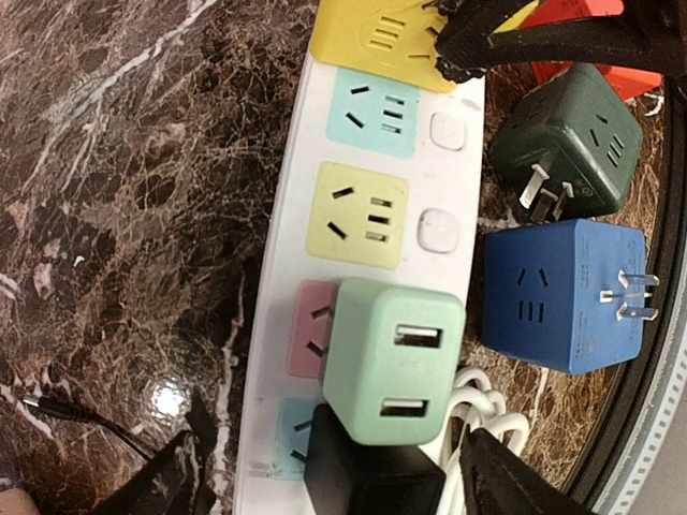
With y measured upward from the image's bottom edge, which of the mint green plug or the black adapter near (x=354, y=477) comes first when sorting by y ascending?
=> The black adapter.
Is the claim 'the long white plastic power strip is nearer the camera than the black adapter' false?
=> Yes.
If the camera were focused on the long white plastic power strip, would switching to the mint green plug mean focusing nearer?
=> Yes.
